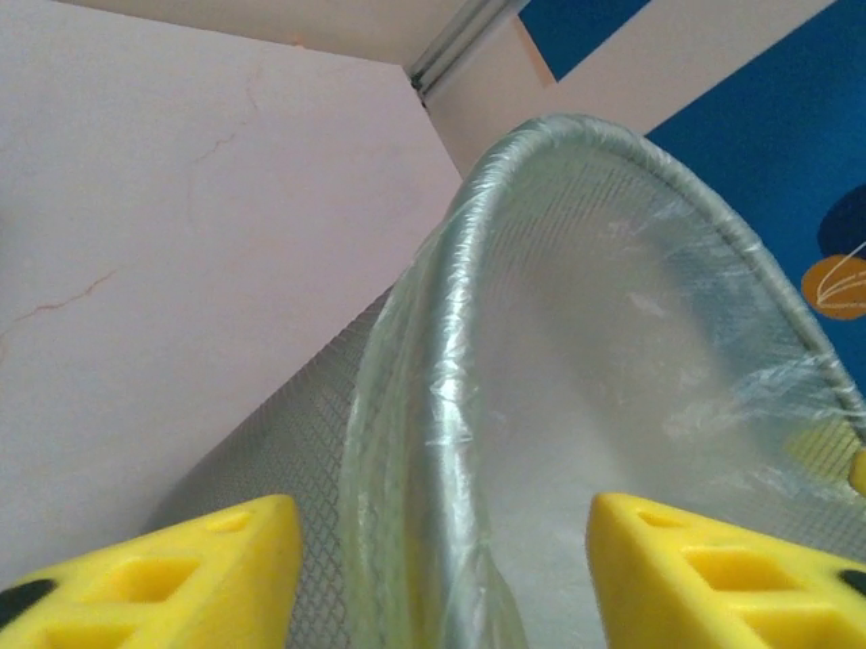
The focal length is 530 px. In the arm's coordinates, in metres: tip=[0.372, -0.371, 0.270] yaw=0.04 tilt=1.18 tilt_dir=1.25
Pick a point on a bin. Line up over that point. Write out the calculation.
Bin: pixel (447, 407)
Going straight down, the gripper lands at: (104, 626)
Offset right in the picture ≈ -0.009 m (measured parallel to the ground, though from here the point appears right of the landing spot)
Offset up in the picture ≈ 0.015 m
Picture right, in the arm's axes = (cos(yaw), sin(yaw)) = (cos(0.04), sin(0.04)) = (0.999, 0.040)
Picture up, in the arm's axes = (-sin(yaw), cos(yaw)) = (-0.040, 0.999)
Move = offset right * picture right + offset up * picture up = -0.009 * (0.999, 0.040) + 0.015 * (-0.040, 0.999) = (-0.010, 0.015) m
Goal = tip + move = (0.372, -0.371) + (-0.010, 0.015) = (0.362, -0.356) m
Length of the move = sqrt((-0.010)^2 + 0.015^2) = 0.018 m
Lined up already (within 0.02 m)? 0.018 < 0.02, so yes
